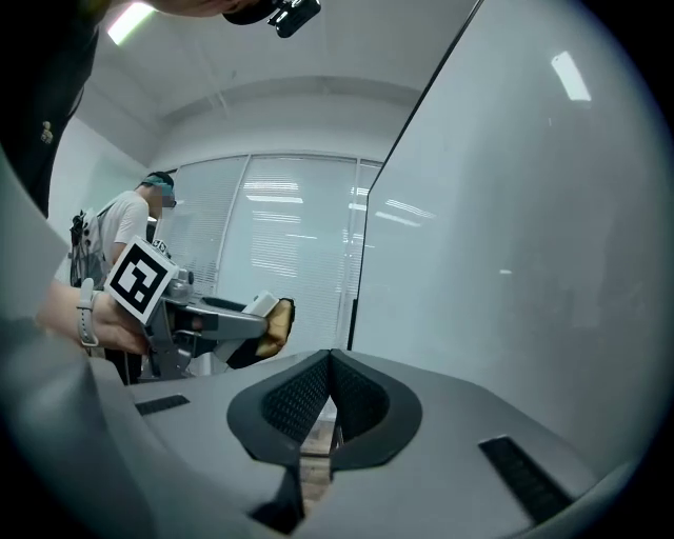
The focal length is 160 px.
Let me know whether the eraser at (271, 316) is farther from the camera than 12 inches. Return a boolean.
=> False
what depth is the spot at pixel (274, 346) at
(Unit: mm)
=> ~180 millimeters
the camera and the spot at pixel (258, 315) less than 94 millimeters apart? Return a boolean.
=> False
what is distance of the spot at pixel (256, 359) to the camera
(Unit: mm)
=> ~177 millimeters
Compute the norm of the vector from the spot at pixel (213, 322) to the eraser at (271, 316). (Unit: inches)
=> ~2.8 inches
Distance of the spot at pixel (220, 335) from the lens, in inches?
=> ~5.8 inches
